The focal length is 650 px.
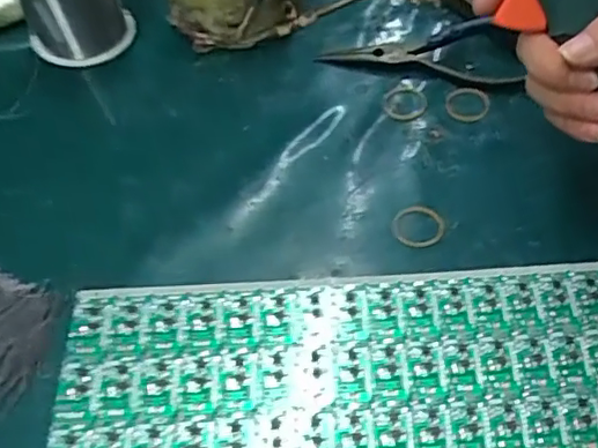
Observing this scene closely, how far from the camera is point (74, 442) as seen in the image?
1.092ft

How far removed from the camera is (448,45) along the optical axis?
475 mm

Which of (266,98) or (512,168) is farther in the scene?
(266,98)

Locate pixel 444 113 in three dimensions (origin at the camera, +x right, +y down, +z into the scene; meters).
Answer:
(0.101, -0.075, 0.449)

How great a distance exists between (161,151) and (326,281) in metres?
0.168

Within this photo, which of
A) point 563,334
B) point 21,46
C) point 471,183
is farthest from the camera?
point 21,46

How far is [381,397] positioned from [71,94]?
12.71 inches

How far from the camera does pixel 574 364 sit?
31.7 centimetres

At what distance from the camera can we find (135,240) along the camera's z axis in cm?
41.6

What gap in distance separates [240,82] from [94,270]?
163 mm

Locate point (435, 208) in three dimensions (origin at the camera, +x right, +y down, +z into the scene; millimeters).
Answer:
(86, -9, 404)

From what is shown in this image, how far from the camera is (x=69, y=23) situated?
0.492 meters

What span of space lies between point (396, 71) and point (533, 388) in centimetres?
25.4

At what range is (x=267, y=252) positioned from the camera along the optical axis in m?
0.390

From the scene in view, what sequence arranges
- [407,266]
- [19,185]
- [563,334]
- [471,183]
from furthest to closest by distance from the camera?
1. [19,185]
2. [471,183]
3. [407,266]
4. [563,334]

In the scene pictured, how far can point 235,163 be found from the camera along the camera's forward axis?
44.3 cm

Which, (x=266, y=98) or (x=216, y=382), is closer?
(x=216, y=382)

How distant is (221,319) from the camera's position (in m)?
0.362

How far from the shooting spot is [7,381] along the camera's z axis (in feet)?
1.212

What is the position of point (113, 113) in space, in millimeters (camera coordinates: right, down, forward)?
(-122, -73, 500)

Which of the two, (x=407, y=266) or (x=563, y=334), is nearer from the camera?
(x=563, y=334)

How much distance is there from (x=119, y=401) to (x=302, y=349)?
9.2 cm

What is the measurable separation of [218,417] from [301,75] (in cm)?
25.5
